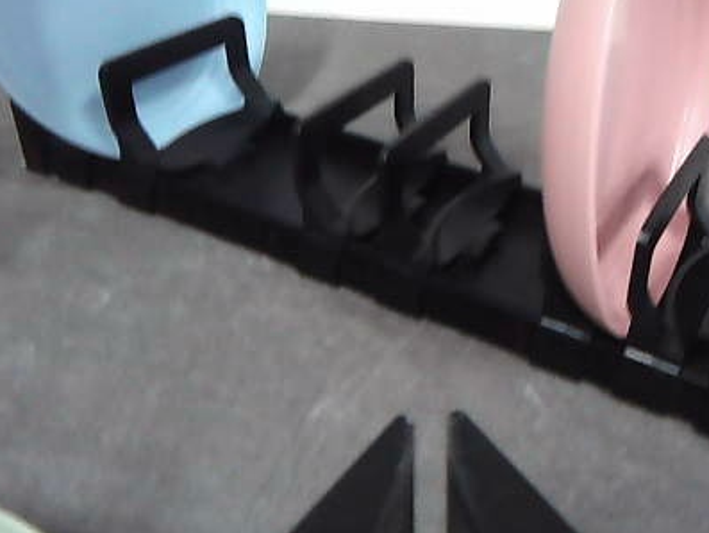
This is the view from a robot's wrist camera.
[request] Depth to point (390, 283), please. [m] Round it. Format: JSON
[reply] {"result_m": 0.37}
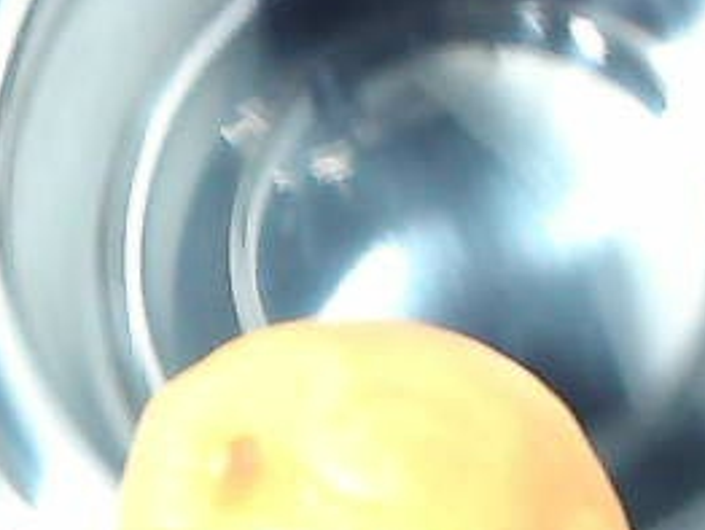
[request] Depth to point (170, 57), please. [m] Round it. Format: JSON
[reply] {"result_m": 0.31}
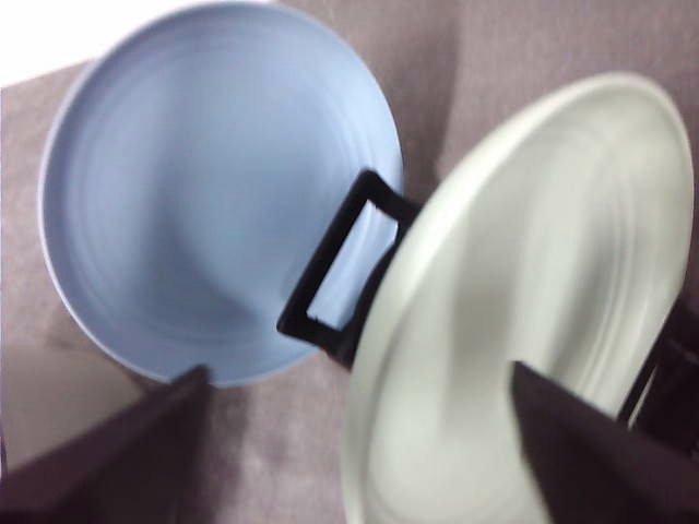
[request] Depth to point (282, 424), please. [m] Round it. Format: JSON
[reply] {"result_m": 0.34}
